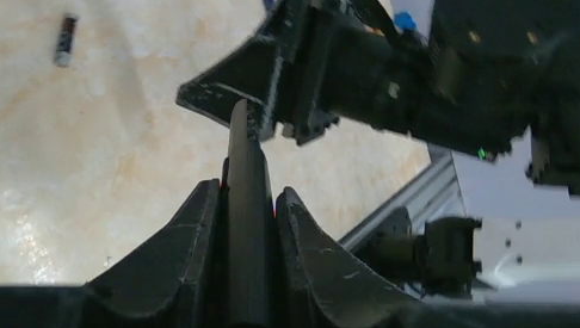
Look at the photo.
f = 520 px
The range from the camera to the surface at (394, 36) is 0.31 m.
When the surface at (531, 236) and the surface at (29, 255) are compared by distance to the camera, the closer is the surface at (29, 255).
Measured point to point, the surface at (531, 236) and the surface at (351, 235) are 0.20 m apart.
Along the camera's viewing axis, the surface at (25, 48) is 0.35 m out.
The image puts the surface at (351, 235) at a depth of 0.66 m.
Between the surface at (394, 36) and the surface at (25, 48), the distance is 0.26 m.
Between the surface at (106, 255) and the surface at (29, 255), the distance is 0.06 m.
